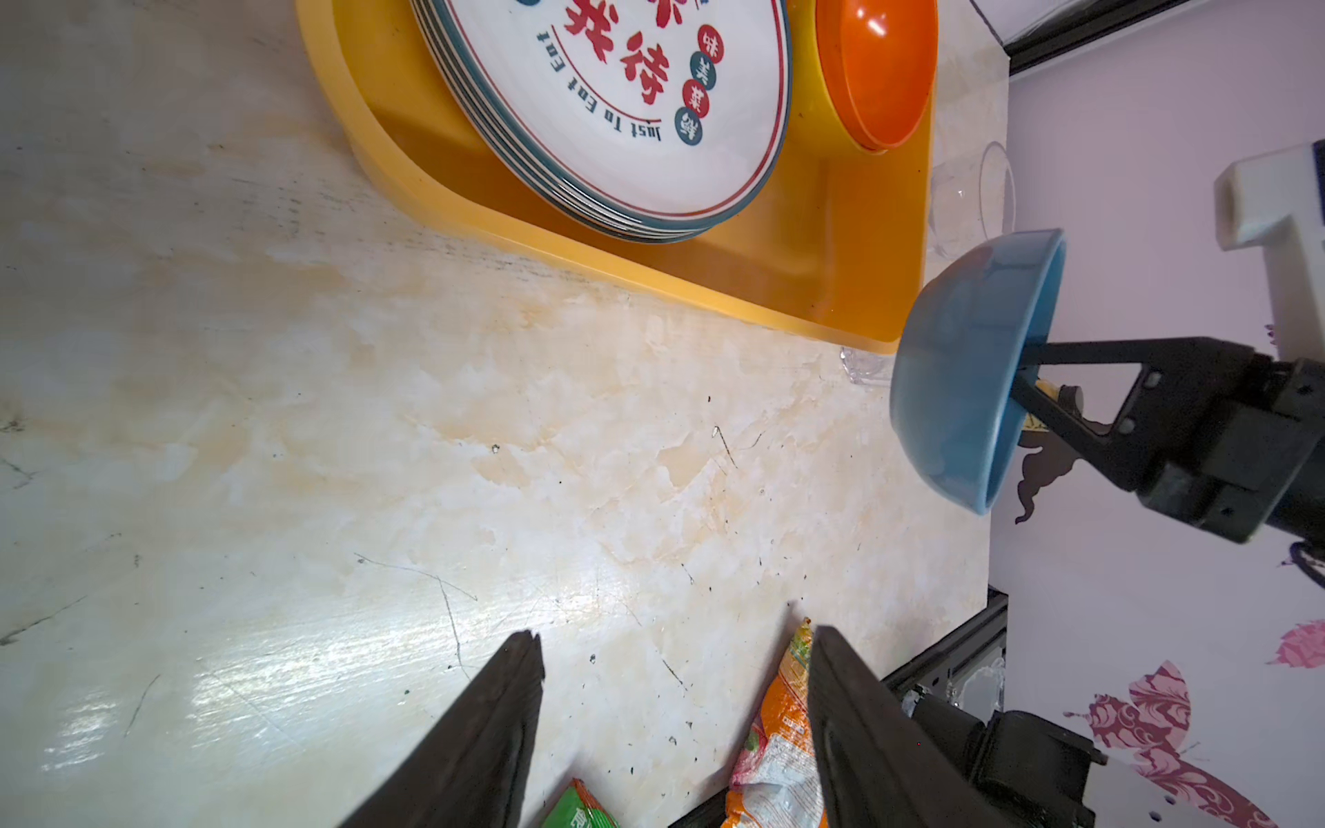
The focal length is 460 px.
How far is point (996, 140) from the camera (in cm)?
60.1
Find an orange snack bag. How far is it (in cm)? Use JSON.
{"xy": [775, 797], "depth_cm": 31.8}
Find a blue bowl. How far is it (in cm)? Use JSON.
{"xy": [982, 308], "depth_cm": 18.4}
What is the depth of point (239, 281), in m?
0.163
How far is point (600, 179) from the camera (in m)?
0.205
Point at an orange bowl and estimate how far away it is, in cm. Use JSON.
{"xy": [876, 36], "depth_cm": 32.9}
